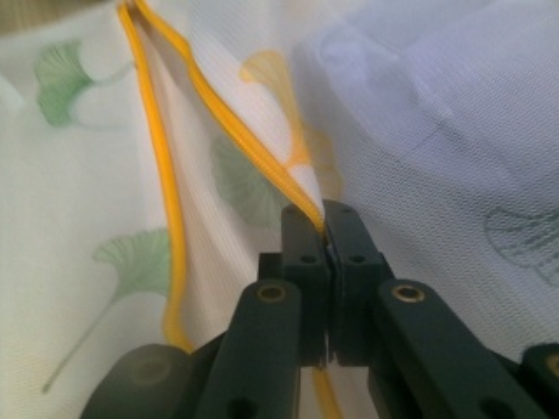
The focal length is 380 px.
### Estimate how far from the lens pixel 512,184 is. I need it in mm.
133 millimeters

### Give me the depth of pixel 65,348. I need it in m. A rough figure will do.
0.14 meters

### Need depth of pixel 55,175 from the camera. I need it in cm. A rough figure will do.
18 centimeters

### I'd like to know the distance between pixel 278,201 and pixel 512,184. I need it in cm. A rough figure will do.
8 centimeters

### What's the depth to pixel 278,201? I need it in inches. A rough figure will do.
5 inches

